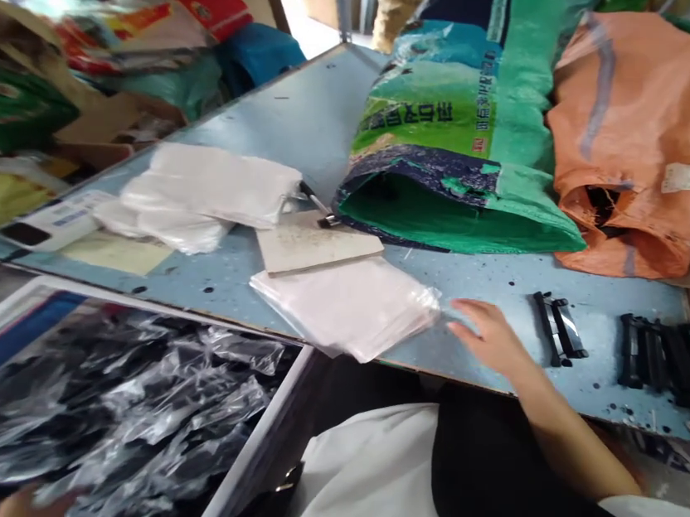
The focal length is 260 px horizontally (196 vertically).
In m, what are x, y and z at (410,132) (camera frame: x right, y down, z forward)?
(0.144, -0.370, 0.578)

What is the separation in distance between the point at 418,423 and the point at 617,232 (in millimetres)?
684

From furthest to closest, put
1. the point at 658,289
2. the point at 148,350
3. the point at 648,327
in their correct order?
the point at 148,350, the point at 658,289, the point at 648,327

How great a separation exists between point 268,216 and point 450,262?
13.29 inches

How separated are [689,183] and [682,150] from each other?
98mm

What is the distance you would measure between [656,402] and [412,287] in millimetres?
496

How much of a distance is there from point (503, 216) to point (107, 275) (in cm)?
71.2

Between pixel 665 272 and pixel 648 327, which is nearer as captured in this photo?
pixel 648 327

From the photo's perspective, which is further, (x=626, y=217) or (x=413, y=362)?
(x=626, y=217)

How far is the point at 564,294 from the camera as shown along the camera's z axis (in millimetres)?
411

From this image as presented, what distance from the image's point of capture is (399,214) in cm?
54.8

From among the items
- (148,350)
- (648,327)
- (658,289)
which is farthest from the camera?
(148,350)

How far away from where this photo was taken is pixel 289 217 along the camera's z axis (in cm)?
55.9

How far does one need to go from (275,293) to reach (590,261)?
62.2 cm

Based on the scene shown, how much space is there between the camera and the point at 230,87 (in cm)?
158.5

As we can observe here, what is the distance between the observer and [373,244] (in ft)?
1.602

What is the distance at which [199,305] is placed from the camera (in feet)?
1.647

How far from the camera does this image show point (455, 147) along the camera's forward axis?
0.526m

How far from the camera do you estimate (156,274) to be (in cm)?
53.7

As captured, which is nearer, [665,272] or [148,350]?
[665,272]

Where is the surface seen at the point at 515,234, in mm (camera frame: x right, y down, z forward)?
(365, -74, 496)

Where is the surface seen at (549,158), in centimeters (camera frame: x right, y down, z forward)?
(39.6, -26.8, 43.3)

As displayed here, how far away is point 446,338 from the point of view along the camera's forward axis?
41.0cm
